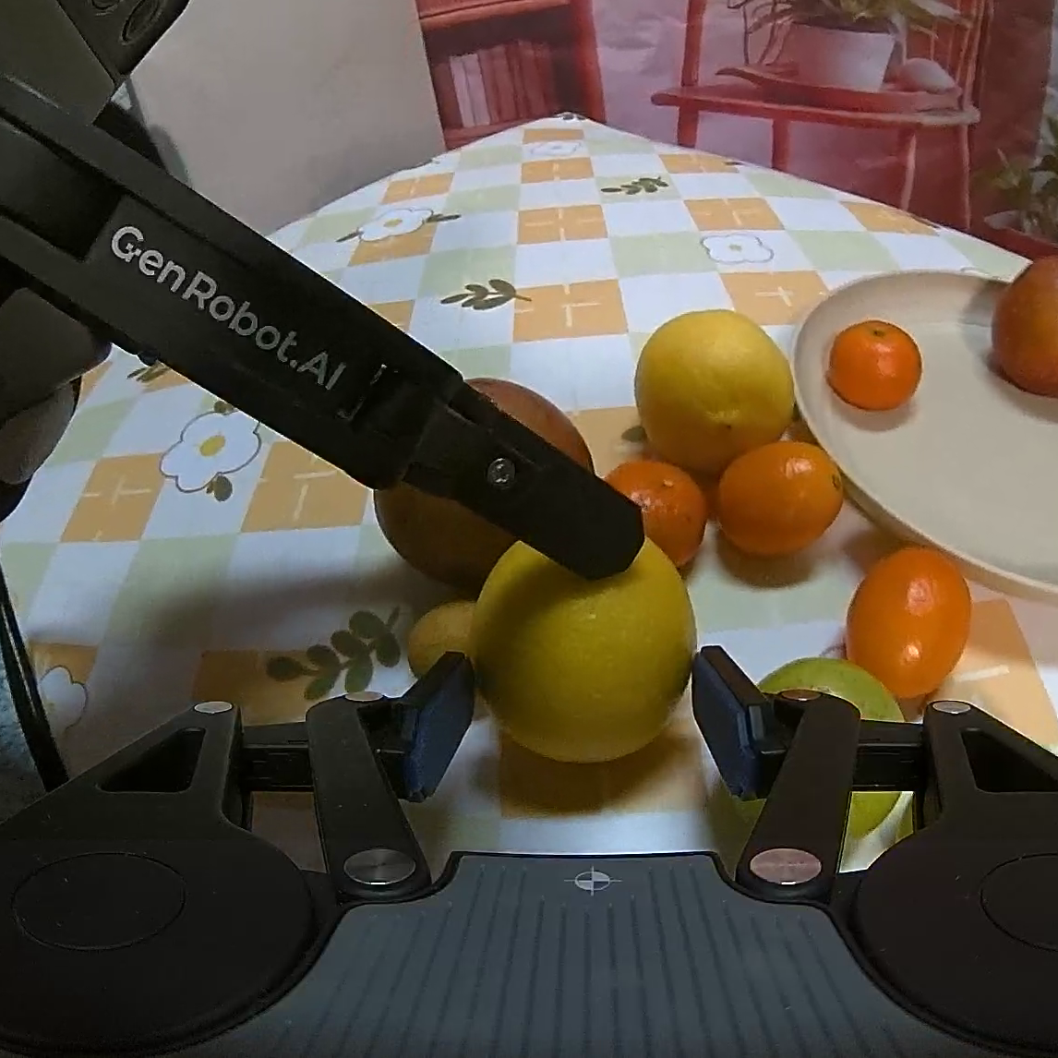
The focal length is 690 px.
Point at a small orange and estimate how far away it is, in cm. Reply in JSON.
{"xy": [777, 493], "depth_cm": 20.4}
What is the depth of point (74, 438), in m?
0.32
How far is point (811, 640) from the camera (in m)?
0.20
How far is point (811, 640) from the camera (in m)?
0.20
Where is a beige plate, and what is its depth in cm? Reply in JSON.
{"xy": [987, 472], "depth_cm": 23.5}
